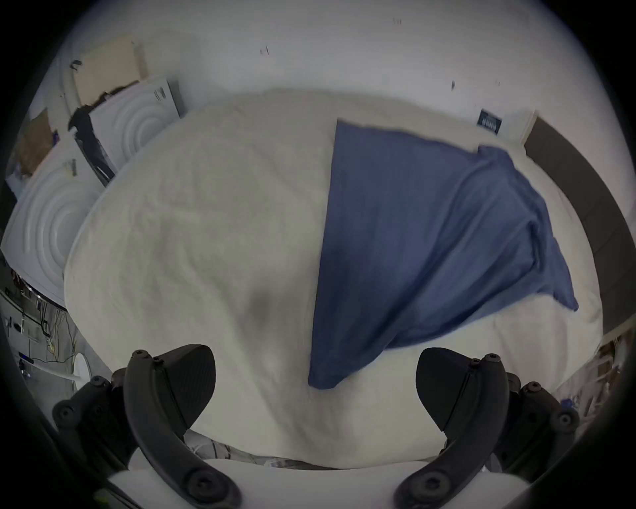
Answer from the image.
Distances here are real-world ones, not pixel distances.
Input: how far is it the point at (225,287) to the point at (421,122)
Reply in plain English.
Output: The real-world distance between the point at (225,287) and the point at (421,122) is approximately 26.2 in.
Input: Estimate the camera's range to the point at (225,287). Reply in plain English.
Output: The point at (225,287) lies at roughly 7.3 in from the camera.
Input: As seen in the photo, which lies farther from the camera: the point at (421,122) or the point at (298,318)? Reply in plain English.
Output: Comparing how far the point at (421,122) and the point at (298,318) are from the camera, the farther is the point at (421,122).
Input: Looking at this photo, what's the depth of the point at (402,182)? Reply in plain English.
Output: Along the camera's viewing axis, the point at (402,182) is 10.4 in out.
